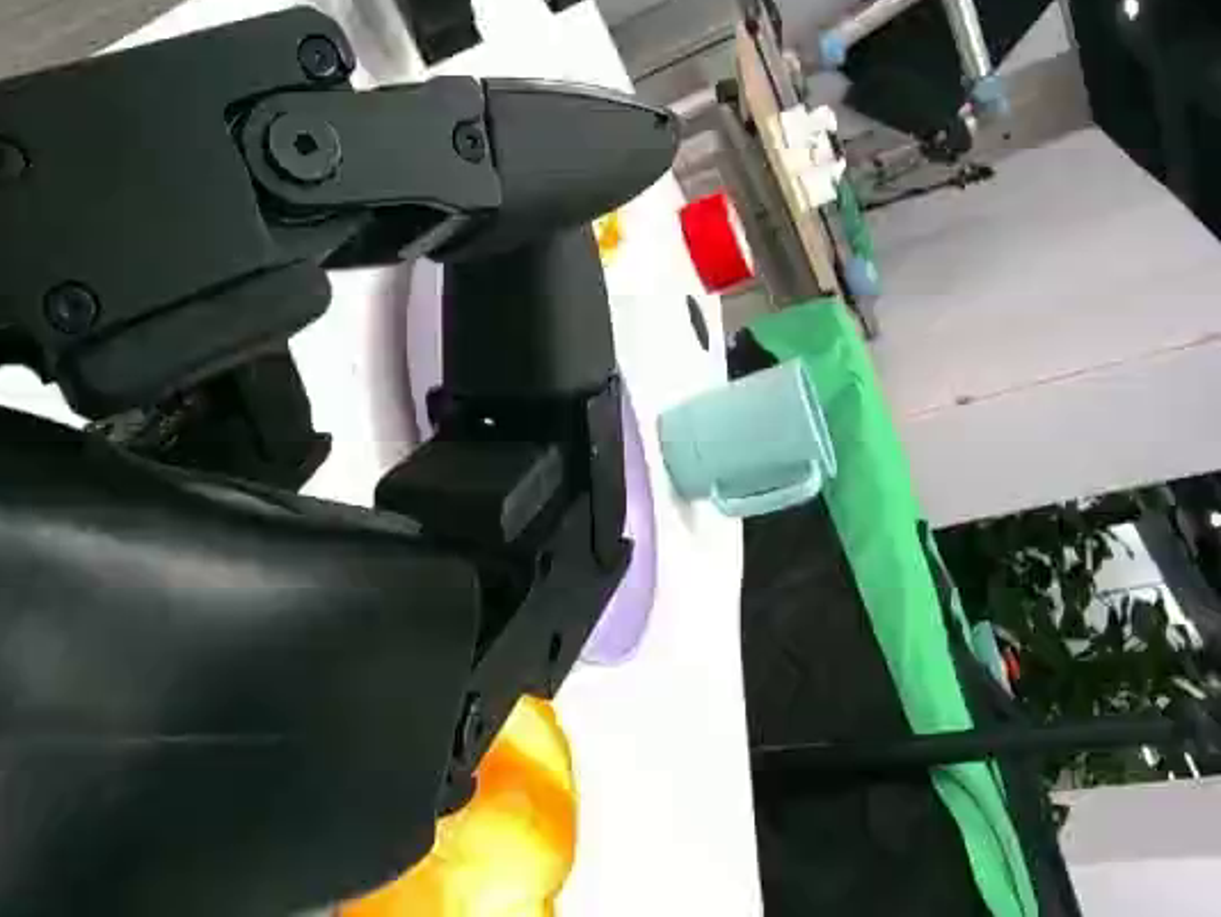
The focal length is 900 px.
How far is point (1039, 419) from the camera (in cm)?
238.5
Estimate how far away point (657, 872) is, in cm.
38.0
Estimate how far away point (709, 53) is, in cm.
208.0
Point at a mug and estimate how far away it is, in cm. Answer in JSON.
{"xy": [746, 444], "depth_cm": 55.6}
